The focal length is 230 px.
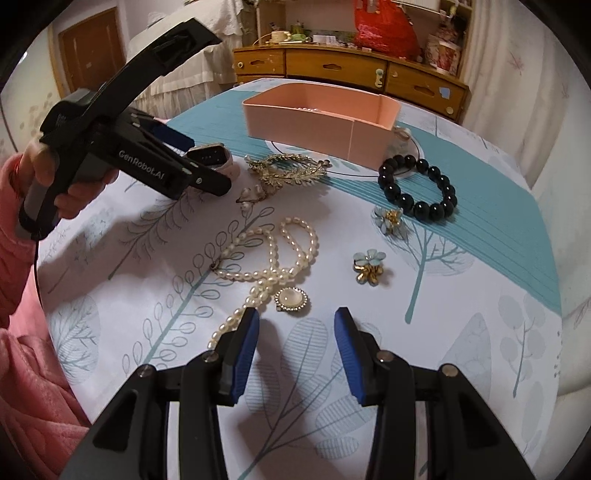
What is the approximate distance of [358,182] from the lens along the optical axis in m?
0.198

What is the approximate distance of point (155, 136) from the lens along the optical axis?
178 mm

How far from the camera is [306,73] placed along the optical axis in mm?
830

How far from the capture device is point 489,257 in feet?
0.490

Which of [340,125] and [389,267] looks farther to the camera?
[340,125]

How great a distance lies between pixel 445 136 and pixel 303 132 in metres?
0.260

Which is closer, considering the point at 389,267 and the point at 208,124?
the point at 389,267

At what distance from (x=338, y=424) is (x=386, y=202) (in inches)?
6.82

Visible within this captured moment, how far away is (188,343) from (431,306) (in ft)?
0.522

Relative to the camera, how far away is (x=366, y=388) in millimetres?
63

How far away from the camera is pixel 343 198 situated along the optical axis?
0.186 m

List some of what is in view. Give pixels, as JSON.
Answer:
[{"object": "pearl necklace", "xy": [269, 258]}]

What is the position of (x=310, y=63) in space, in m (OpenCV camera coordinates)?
(0.063, -0.892, 0.778)

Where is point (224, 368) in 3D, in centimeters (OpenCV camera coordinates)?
(-2.5, 3.9, 6.8)

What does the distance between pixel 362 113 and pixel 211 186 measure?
9.74 inches

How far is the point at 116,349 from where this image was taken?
0.113 m

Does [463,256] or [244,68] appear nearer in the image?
[463,256]

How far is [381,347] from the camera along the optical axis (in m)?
0.118
